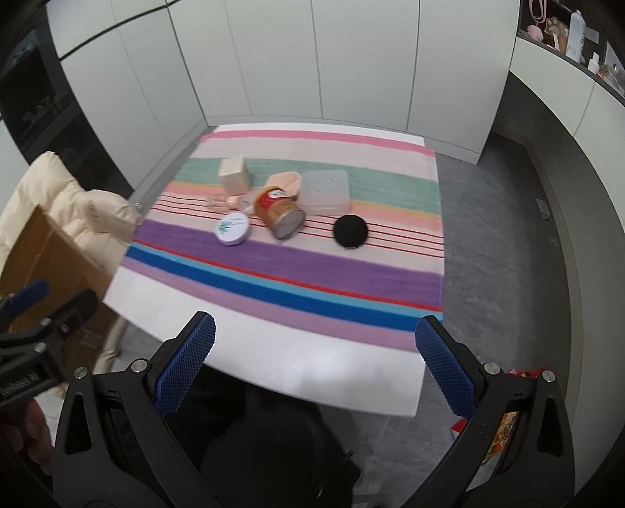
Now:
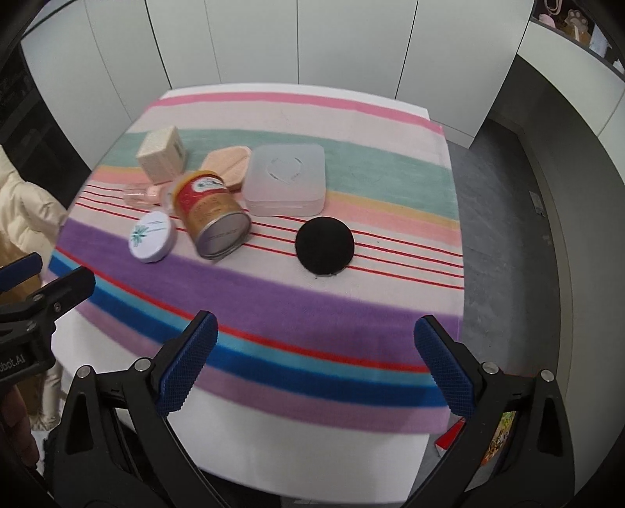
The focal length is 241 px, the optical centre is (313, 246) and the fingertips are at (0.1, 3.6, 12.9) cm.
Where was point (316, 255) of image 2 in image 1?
[345, 237]
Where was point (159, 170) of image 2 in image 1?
[235, 186]
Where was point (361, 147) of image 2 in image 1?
[373, 170]
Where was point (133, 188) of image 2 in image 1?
[210, 198]
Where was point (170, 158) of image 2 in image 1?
[243, 178]
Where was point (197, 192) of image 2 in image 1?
[273, 198]
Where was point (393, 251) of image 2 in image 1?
[394, 235]
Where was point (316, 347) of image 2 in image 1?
[346, 289]
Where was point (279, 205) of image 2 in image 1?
[321, 208]
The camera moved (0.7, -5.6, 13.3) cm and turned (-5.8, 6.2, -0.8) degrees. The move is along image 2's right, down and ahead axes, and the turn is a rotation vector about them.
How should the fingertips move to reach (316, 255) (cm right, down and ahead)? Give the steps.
Same point in image 1: (345, 237)
Lens distortion: small
Corrected for the turn = (345, 237) rotated by (5.8, -6.2, 0.8) degrees = (319, 213)
Shift in y = 213 - 255 = -42 px
Pixels from centre = 213 - 246 = -33 px
Depth = (focal length * move down - pixels from centre * move ahead) / shift = (241 * (-5.6) - (-33) * 13.3) / (-42) = (-1349.6 - (-438.9)) / (-42) = -910.7 / (-42) = 21.7 cm
Right of the camera = (x - centre x) * depth / focal length = (316 - 313) * 21.7 / 241 = 0.3 cm
Down from the camera = (y - centre y) * depth / focal length = (255 - 246) * 21.7 / 241 = 0.8 cm
Offset = (right, down, depth) - fingertips = (0.3, 0.8, 21.7) - (0.1, 3.6, 12.9) = (0.2, -2.8, 8.8) cm
Between the fingers? no
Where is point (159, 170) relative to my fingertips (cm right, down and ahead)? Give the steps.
Same point in image 1: (235, 186)
Lens distortion: too large to triangulate
Depth: about 23.7 cm
Right of the camera: about -18.5 cm
Down from the camera: about -9.2 cm
Offset = (right, down, depth) - fingertips = (-18.5, -9.2, 23.7) - (0.1, 3.6, 12.9) = (-18.6, -12.8, 10.8) cm
Between the fingers? no
